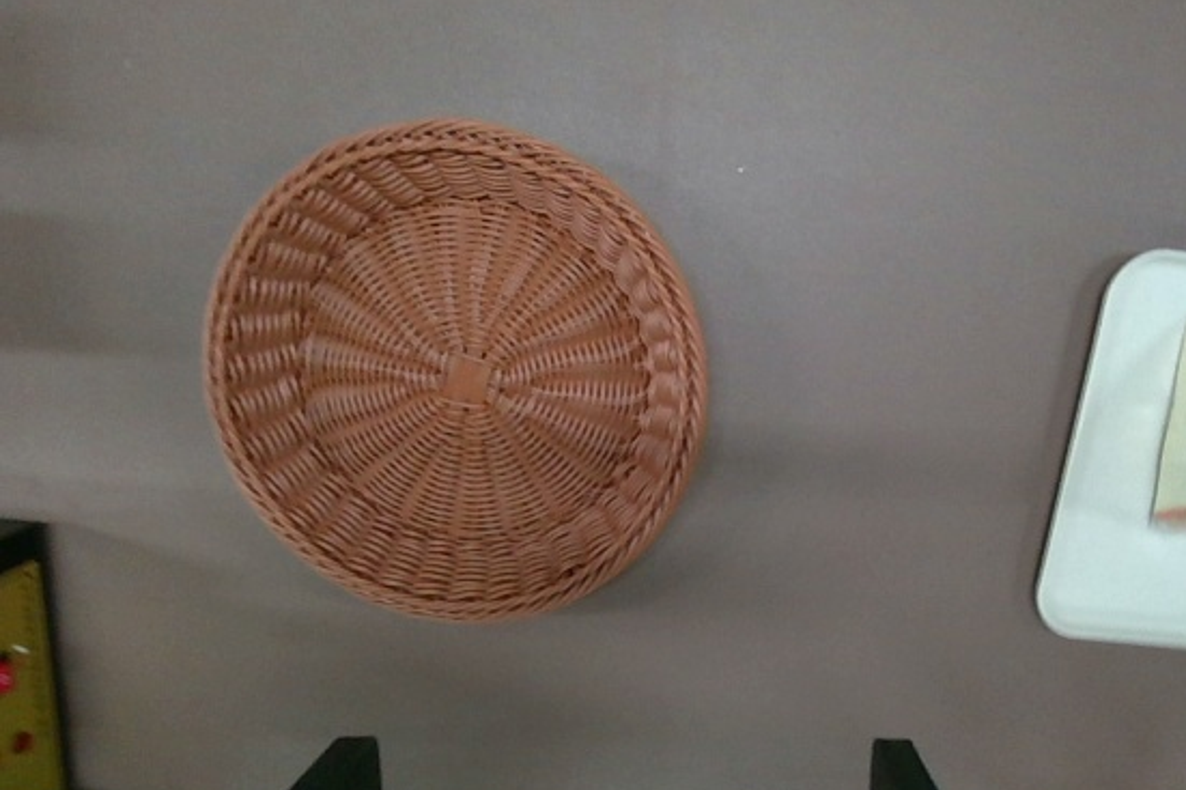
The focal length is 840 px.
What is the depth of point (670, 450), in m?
0.510
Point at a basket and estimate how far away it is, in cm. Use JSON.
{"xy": [457, 375], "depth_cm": 53.2}
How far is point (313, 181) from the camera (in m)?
0.462
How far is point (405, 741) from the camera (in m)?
0.607
